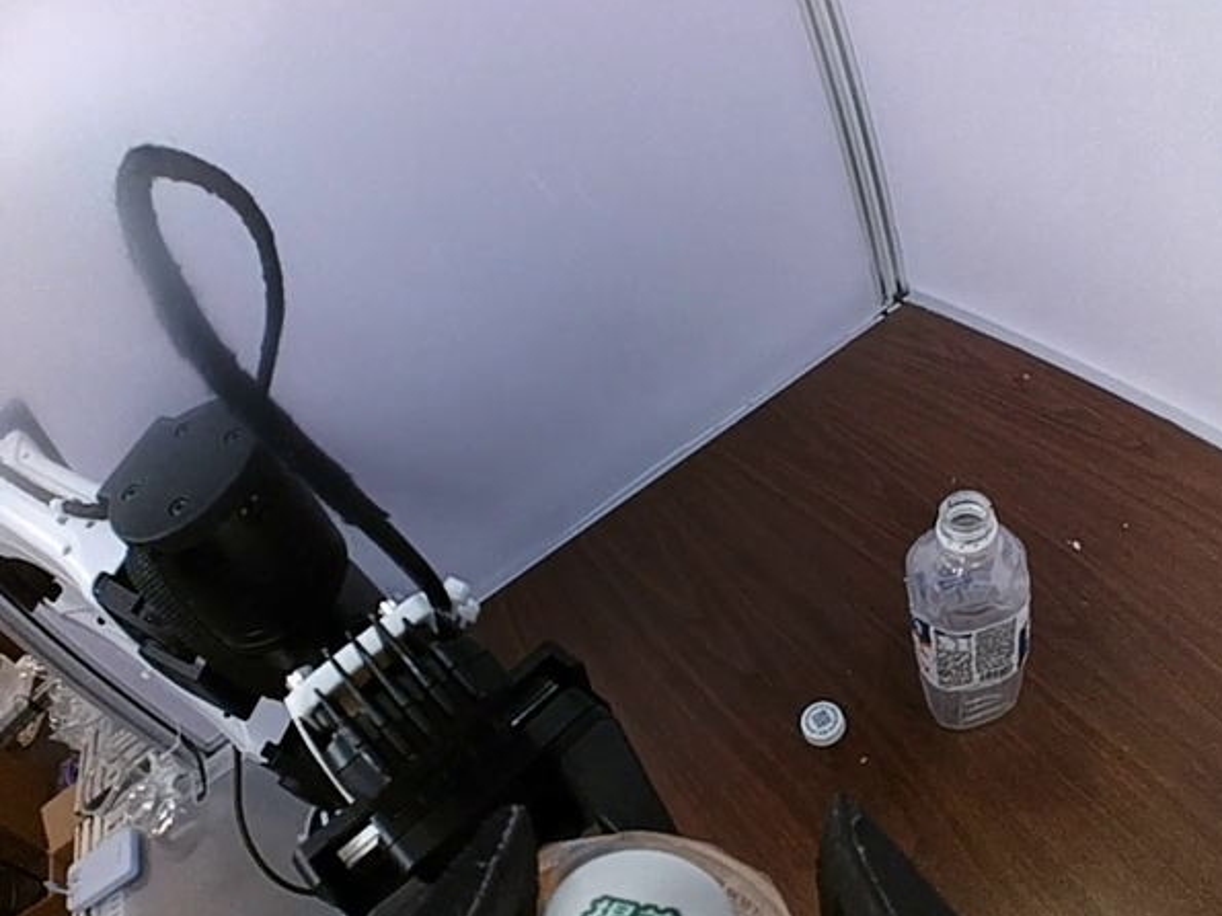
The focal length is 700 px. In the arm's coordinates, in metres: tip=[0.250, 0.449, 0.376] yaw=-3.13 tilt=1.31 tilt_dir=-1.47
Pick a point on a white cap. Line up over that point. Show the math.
White cap: pixel (631, 902)
Spot straight below the gripper: (678, 841)
Offset right in the image ~ -0.007 m
Offset up in the image ~ -0.010 m
Image right, in the arm's axes = (cos(yaw), sin(yaw)) = (cos(-3.13), sin(-3.13)) = (-1.000, -0.012)
Image up, in the arm's axes = (-sin(yaw), cos(yaw)) = (0.012, -1.000)
Move = offset right * image right + offset up * image up = -0.007 * (-1.000, -0.012) + (-0.010) * (0.012, -1.000) = (0.007, 0.010) m
Target = tip + move = (0.250, 0.449) + (0.007, 0.010) = (0.257, 0.459) m
Distance to move = sqrt(0.007**2 + 0.010**2) = 0.012 m
Already lined up (within 0.02 m)? 0.012 < 0.02, so yes
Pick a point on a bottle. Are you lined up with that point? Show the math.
Bottle: pixel (970, 584)
Spot straight below the gripper: (678, 841)
Offset right in the image ~ 0.089 m
Offset up in the image ~ 0.175 m
Image right, in the arm's axes = (cos(yaw), sin(yaw)) = (cos(-3.13), sin(-3.13)) = (-1.000, -0.012)
Image up, in the arm's axes = (-sin(yaw), cos(yaw)) = (0.012, -1.000)
Move = offset right * image right + offset up * image up = 0.089 * (-1.000, -0.012) + 0.175 * (0.012, -1.000) = (-0.087, -0.176) m
Target = tip + move = (0.250, 0.449) + (-0.087, -0.176) = (0.163, 0.273) m
Distance to move = sqrt((-0.087)**2 + (-0.176)**2) = 0.196 m
Lined up (within 0.02 m)? 0.196 >= 0.02, so no
